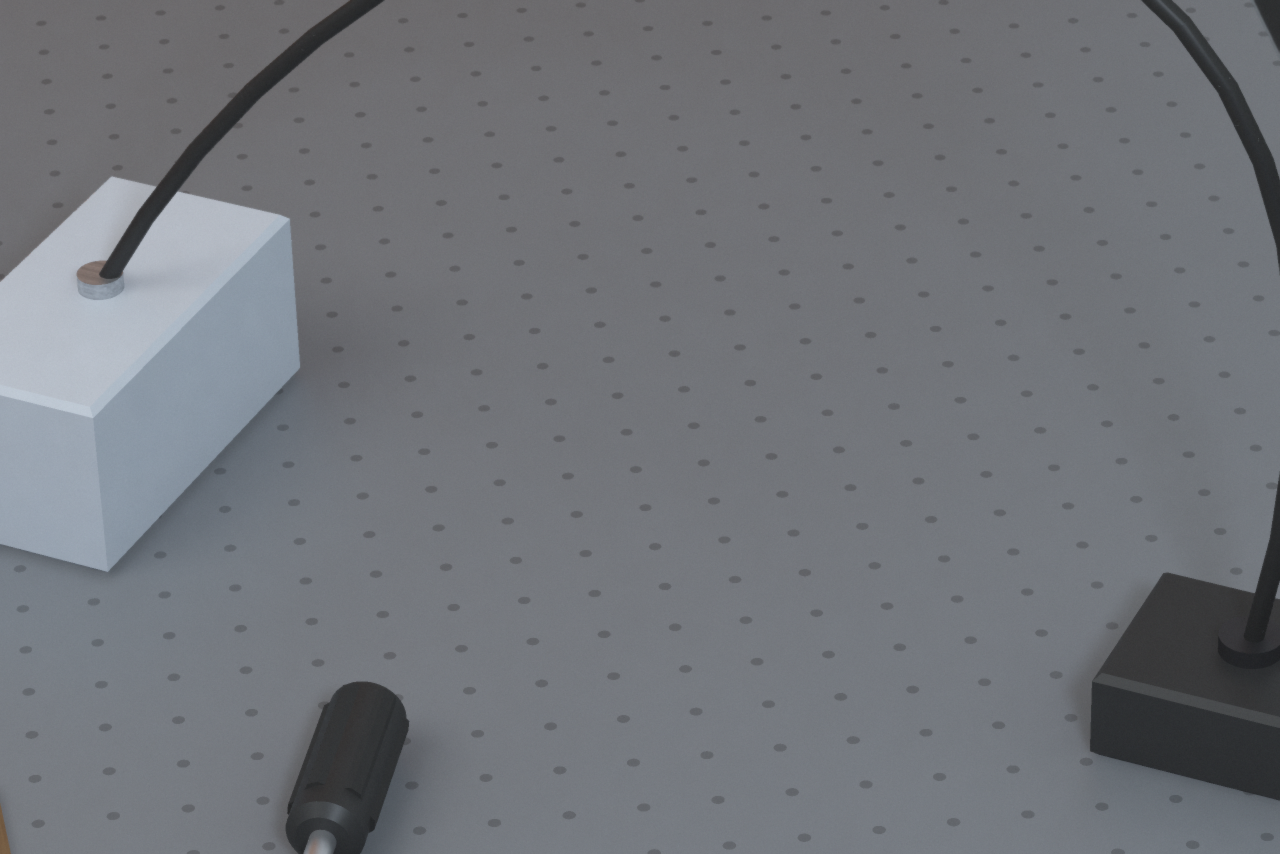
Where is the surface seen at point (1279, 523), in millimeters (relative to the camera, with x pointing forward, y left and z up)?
(1356, -164, -25)

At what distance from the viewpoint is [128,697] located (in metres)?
1.431

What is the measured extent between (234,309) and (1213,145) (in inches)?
13.23

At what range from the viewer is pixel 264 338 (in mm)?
1537

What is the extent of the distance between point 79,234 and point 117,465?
3.52 inches

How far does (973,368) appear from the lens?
1.558m

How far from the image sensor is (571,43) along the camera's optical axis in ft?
5.666

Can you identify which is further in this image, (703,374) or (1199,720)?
(703,374)

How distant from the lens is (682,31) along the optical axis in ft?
5.682

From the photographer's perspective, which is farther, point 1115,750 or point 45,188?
point 45,188

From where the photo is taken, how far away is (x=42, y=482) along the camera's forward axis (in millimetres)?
1471

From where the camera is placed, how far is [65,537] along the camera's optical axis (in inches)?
58.19

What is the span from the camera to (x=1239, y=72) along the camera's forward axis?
5.580ft

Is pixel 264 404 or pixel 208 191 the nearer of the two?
pixel 264 404

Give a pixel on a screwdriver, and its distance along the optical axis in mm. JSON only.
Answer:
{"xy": [347, 770], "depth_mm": 1367}

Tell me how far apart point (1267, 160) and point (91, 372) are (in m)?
0.355

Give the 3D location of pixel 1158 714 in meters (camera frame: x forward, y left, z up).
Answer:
(1.382, -0.136, -0.075)

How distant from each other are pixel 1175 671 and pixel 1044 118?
0.336 m
